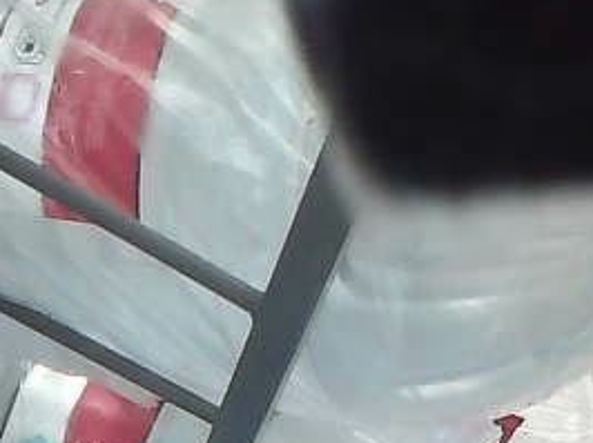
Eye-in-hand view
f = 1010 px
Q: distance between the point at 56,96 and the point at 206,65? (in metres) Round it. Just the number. 0.08
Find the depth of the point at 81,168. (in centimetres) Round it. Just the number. 46
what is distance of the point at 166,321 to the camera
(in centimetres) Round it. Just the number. 47
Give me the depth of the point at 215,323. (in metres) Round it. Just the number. 0.46
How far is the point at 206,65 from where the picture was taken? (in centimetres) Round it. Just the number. 44
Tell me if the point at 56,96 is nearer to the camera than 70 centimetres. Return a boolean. true
